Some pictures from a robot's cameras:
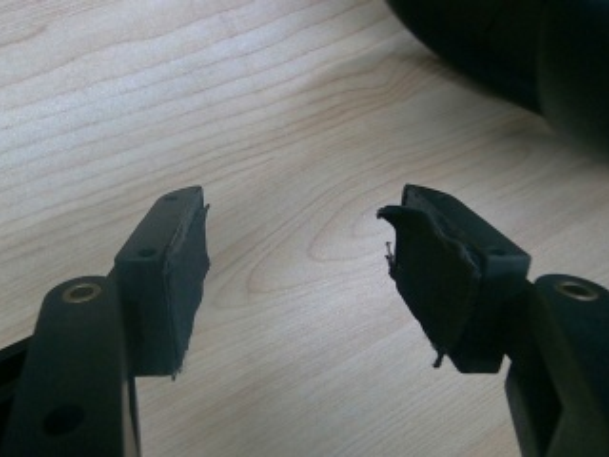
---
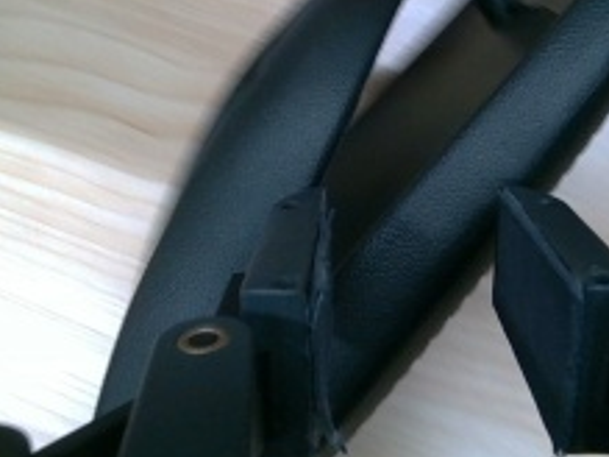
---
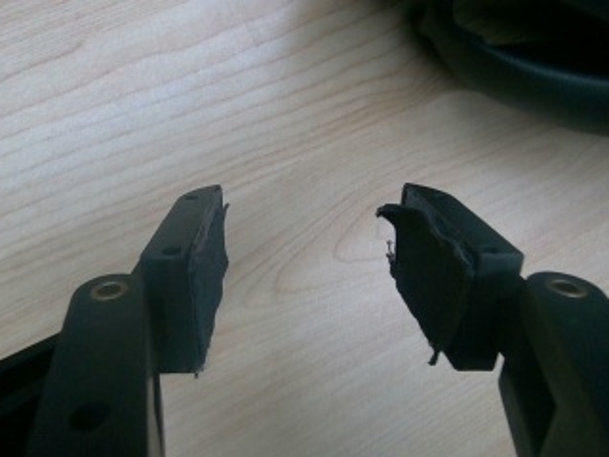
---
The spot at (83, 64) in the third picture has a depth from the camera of 0.171 m.
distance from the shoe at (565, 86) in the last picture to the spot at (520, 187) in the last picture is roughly 0.062 m
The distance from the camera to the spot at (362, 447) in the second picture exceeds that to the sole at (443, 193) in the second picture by 0.111 m.
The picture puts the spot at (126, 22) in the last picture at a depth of 0.176 m.
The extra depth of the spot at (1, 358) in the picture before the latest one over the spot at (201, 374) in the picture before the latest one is 0.152 m.
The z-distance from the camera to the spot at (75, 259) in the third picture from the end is 0.153 m.
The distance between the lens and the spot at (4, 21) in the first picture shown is 0.154 m.
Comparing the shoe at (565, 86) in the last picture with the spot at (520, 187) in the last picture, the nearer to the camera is the shoe at (565, 86) in the last picture.
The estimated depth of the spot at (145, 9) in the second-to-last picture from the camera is 0.224 m.
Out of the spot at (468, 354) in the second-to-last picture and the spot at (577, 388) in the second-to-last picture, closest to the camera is the spot at (577, 388) in the second-to-last picture.
